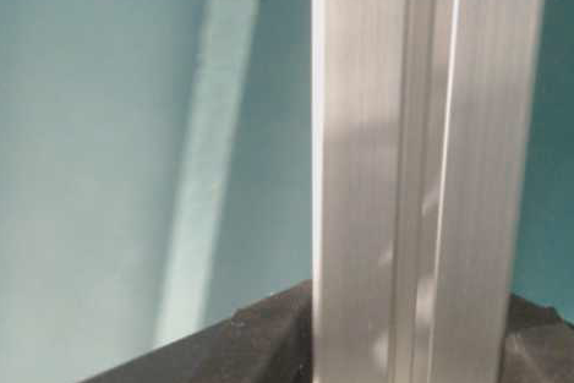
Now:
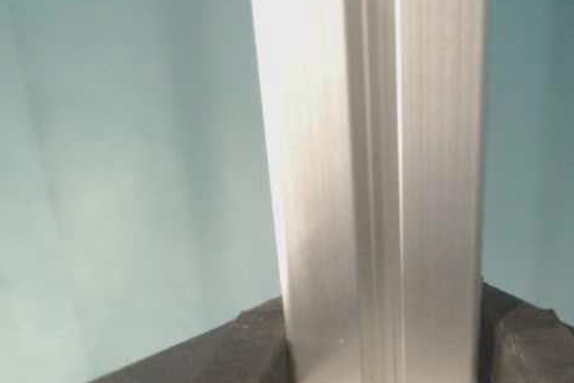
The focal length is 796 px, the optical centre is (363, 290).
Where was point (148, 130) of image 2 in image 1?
out of view
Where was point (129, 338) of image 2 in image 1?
out of view
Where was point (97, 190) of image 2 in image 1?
out of view
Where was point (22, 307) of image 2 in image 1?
out of view
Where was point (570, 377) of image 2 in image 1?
on the gripper
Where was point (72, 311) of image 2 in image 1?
out of view
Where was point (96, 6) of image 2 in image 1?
out of view
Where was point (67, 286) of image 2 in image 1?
out of view
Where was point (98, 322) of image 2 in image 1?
out of view
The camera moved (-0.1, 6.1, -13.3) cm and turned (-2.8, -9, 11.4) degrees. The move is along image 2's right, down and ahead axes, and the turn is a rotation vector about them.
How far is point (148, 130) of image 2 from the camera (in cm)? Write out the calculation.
Match in image 1: out of view, so can't triangulate
Depth by eye ≈ 39.3 cm
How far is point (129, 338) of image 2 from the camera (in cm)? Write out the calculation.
Match in image 1: out of view, so can't triangulate
Depth by eye ≈ 45.6 cm
